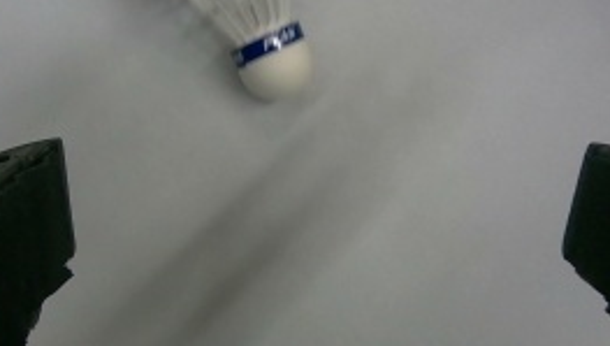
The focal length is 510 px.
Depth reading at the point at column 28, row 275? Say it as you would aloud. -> seven centimetres
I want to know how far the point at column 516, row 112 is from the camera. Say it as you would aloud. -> twenty centimetres
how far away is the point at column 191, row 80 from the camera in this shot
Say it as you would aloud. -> eighteen centimetres
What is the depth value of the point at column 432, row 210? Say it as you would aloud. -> nineteen centimetres
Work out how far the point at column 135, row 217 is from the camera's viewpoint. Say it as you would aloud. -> seventeen centimetres
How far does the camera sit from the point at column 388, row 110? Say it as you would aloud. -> nineteen centimetres
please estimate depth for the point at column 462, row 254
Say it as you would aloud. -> nineteen centimetres
